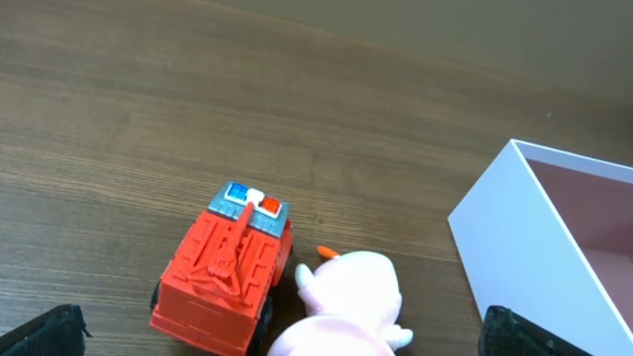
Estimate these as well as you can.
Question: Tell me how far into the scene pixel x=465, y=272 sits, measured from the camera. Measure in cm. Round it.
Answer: 33 cm

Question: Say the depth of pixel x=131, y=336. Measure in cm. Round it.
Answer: 22 cm

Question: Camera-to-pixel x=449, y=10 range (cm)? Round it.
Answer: 59 cm

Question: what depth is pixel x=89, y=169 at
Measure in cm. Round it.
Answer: 29 cm

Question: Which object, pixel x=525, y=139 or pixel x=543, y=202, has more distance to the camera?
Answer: pixel x=525, y=139

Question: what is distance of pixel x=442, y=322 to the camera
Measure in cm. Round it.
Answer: 29 cm

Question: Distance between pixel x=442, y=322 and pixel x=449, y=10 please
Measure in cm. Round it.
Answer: 46 cm

